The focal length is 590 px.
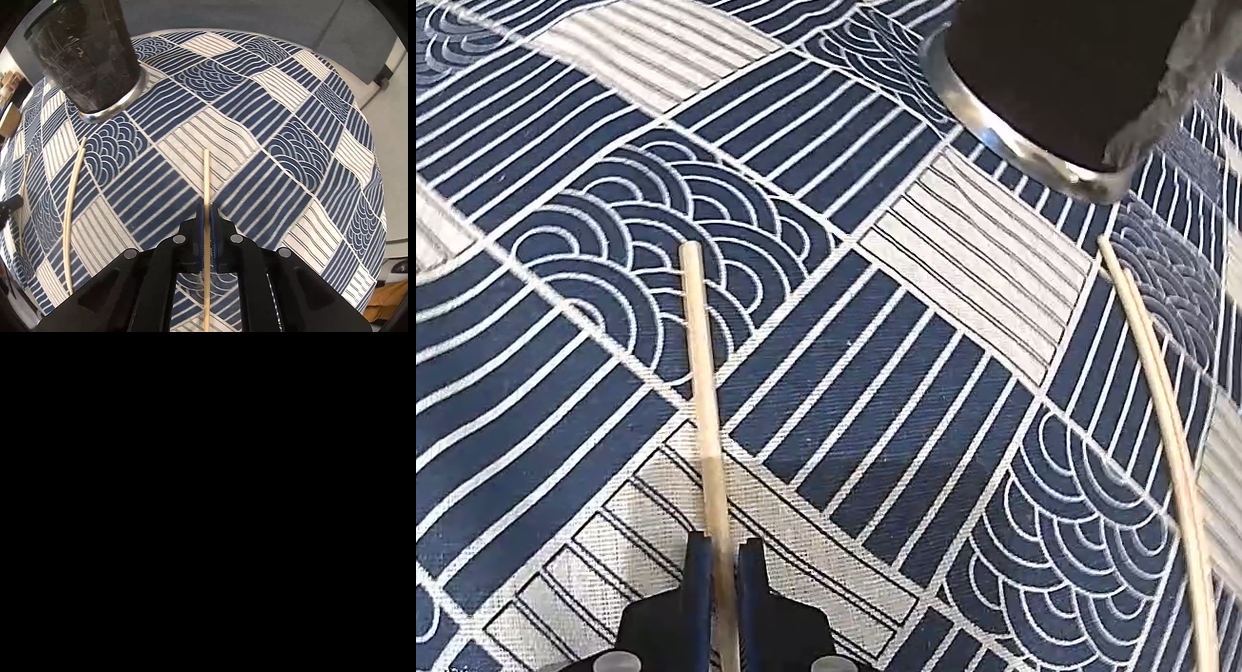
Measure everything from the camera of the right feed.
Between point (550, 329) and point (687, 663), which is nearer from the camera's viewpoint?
point (687, 663)

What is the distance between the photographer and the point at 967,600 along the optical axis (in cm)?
13.7

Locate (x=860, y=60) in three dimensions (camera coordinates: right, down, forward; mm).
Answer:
(18, -118, 233)

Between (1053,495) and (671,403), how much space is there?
11.2 cm

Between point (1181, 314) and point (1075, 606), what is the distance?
0.146 m

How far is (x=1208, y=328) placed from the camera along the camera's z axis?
231mm

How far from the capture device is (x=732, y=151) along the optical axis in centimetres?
18.4

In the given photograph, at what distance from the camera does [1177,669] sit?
0.148 m

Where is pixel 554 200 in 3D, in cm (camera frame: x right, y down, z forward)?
(-7.8, -4.2, 15.5)

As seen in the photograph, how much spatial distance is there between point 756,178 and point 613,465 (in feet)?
0.330

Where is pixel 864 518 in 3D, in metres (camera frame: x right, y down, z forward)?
(0.010, 0.044, 0.139)

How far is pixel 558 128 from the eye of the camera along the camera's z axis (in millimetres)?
169

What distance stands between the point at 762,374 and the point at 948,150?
0.127m

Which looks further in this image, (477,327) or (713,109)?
(713,109)

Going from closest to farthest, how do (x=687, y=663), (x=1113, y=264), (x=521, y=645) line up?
(x=687, y=663)
(x=521, y=645)
(x=1113, y=264)

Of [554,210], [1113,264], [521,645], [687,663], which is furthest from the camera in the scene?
[1113,264]

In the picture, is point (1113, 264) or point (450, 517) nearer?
point (450, 517)

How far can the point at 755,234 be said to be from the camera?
169 mm

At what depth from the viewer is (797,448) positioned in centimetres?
14.2

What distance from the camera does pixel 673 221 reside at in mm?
163

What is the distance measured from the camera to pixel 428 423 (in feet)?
0.371

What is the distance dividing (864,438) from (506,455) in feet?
0.290

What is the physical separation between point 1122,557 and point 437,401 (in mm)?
200
